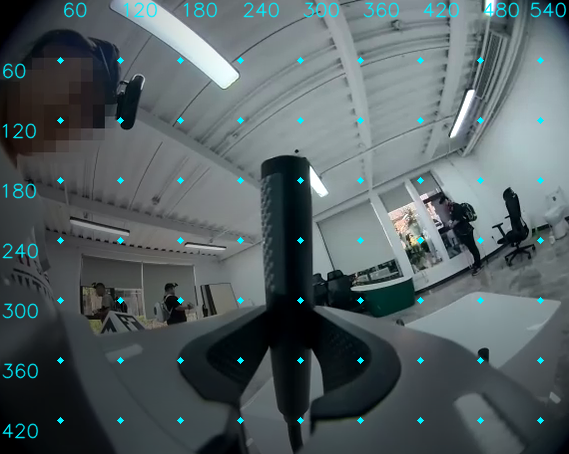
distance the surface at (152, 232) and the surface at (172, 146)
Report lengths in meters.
~2.5 metres

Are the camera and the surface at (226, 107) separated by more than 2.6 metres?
no

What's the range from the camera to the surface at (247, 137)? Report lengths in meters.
~1.7 metres

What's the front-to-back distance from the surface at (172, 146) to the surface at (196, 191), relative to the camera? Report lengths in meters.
~0.8 metres

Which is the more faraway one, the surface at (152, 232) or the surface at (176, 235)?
the surface at (176, 235)

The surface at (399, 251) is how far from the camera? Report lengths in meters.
~2.8 metres

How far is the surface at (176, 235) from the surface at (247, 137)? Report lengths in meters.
~3.1 metres

